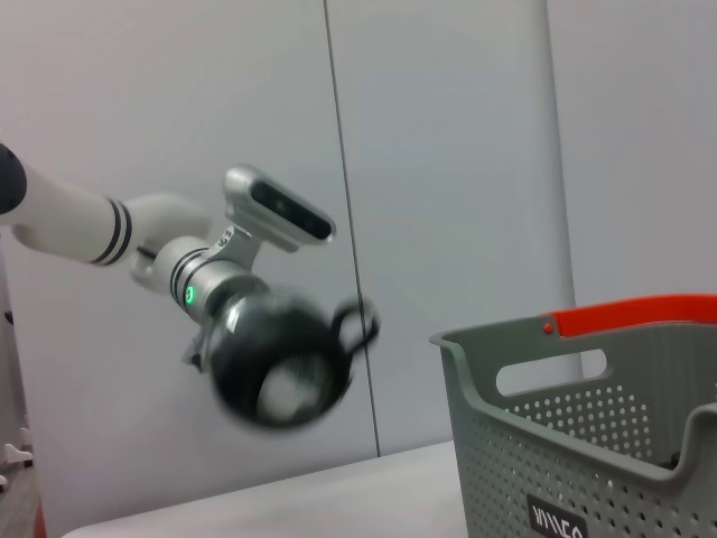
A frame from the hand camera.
Input: Give me the range from the camera to the surface at (598, 148). A rough figure will do. Reply in plain English.
Output: The z-distance from the camera to the surface at (598, 148) is 83 centimeters.
Input: Work out how much farther the surface at (509, 100) lies from the camera than the surface at (621, 113) does. A rough figure will do. Reply in plain English.
Output: From the viewpoint, the surface at (509, 100) is farther than the surface at (621, 113) by approximately 13 centimeters.
Input: In the actual world, the surface at (211, 491) is how far from the surface at (598, 148)? A rough figure will do. Reply in plain English.
Output: A straight line from the surface at (211, 491) to the surface at (598, 148) would be 63 centimeters long.
Input: What depth would a depth sensor at the camera report for the surface at (429, 400)? A rough figure will do. Reply in plain English.
Output: The picture puts the surface at (429, 400) at a depth of 91 centimeters.
